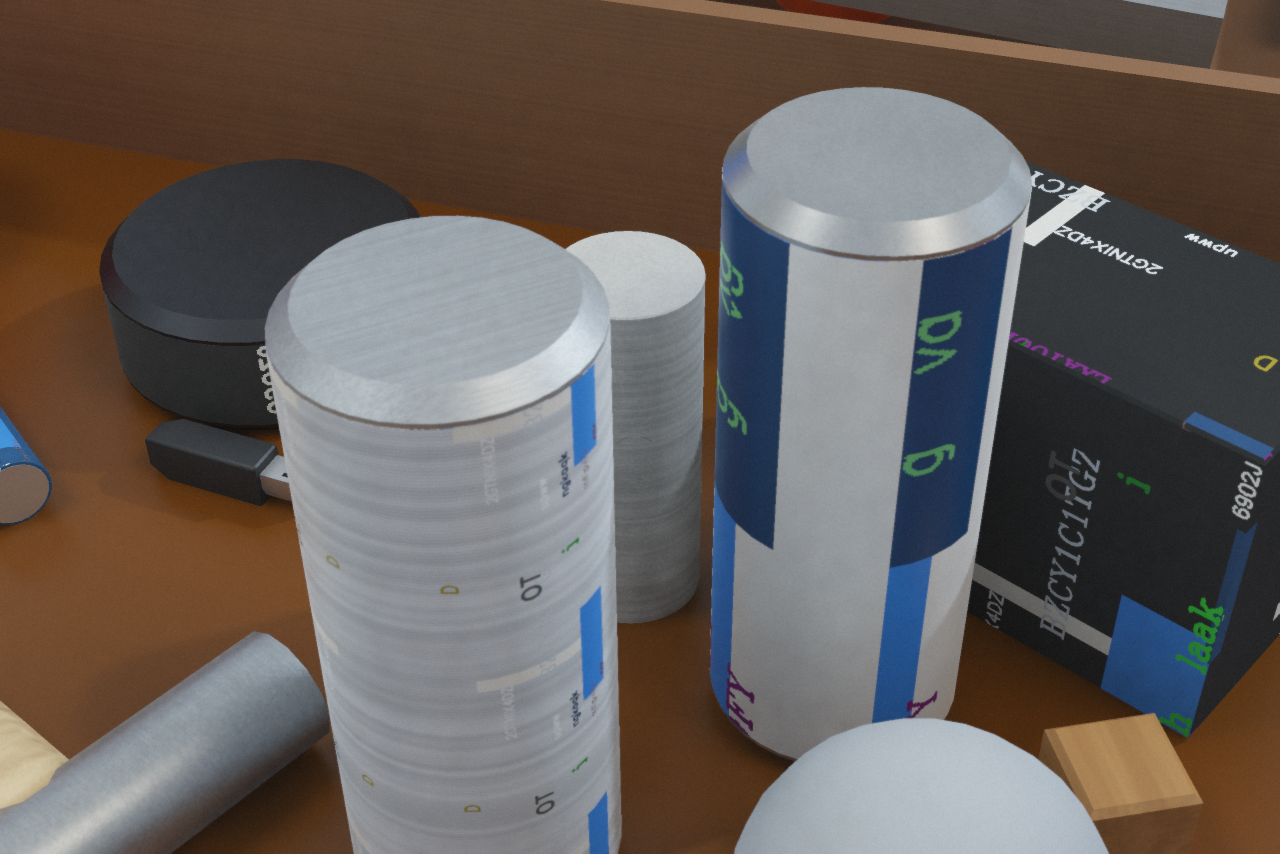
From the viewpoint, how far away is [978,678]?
0.39 metres

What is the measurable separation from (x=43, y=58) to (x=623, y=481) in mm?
287

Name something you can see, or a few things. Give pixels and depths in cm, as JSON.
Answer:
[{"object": "can", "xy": [226, 277], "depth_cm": 45.1}, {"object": "plug", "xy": [218, 461], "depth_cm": 43.1}]

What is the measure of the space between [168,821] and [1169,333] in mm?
219

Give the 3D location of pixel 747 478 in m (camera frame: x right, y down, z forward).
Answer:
(0.020, 0.010, 0.330)

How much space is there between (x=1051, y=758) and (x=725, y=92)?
0.22 meters

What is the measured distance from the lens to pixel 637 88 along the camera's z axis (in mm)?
496

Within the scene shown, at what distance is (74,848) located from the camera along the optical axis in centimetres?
32.8

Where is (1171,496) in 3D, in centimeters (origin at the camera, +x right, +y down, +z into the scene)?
(10.4, 1.4, 34.7)

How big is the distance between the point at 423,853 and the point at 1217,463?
0.538 ft

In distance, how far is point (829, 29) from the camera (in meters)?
0.47

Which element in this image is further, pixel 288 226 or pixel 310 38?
pixel 310 38

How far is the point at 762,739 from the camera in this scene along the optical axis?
0.37 meters

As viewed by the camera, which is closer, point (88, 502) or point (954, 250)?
point (954, 250)

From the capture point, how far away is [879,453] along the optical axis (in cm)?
31.2

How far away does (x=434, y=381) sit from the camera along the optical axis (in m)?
0.26

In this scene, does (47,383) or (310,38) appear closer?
(47,383)

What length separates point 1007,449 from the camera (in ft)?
1.22
